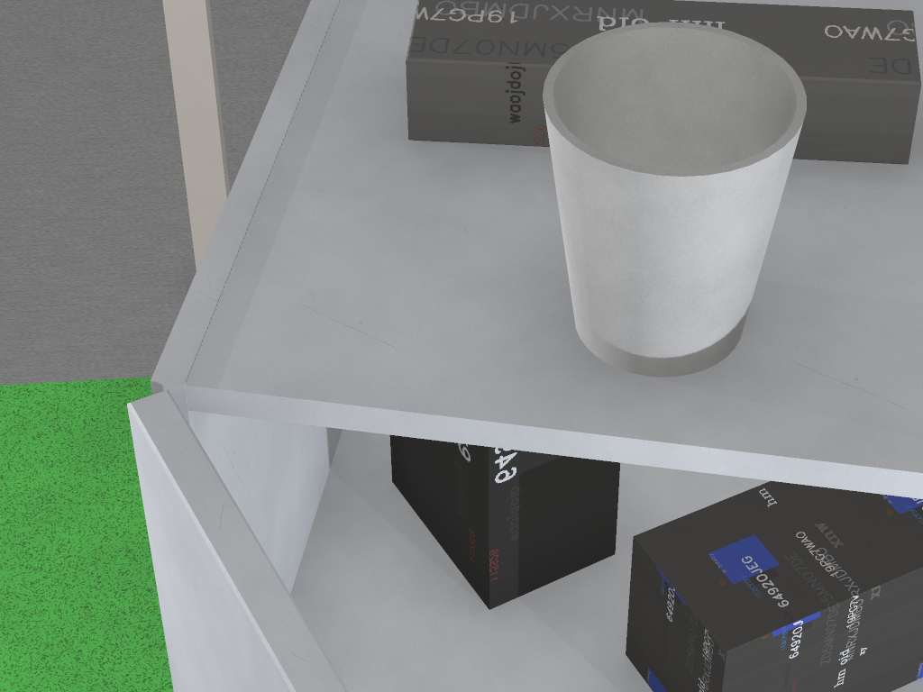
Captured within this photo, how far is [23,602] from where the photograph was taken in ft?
3.764

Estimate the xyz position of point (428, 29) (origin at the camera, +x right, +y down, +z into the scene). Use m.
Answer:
(-0.012, -0.113, 0.756)

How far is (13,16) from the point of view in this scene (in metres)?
3.174

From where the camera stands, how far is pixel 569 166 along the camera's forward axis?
0.625 metres

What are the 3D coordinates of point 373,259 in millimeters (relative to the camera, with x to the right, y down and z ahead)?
(-30, -29, 718)

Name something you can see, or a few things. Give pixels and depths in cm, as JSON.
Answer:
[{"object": "cup", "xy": [668, 228], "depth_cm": 62.1}]

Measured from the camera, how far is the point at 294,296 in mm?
704

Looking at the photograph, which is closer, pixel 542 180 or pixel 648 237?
pixel 648 237

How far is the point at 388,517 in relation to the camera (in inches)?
35.48

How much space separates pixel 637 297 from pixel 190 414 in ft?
0.494

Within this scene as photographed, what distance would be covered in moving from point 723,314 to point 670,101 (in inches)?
2.82

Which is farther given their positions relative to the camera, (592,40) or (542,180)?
(542,180)

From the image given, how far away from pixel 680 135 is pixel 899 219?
9.8 cm

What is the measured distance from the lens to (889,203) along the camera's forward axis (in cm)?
73.7

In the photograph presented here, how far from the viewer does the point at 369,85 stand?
2.601 ft

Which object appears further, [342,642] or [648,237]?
[342,642]

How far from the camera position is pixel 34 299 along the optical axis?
269.5 centimetres

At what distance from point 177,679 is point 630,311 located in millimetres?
223
